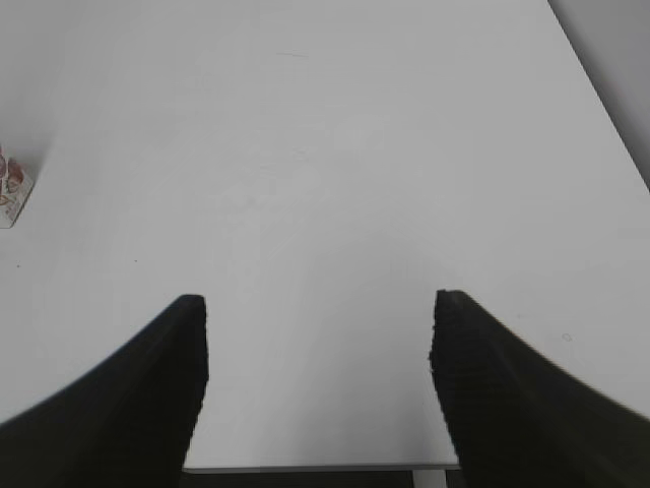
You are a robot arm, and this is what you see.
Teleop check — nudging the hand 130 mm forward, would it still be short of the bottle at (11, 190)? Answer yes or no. yes
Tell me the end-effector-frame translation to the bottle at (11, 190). Go 255 mm left, 75 mm down and 304 mm forward.
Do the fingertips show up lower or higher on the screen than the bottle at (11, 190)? In the photo, the fingertips appear lower than the bottle at (11, 190).
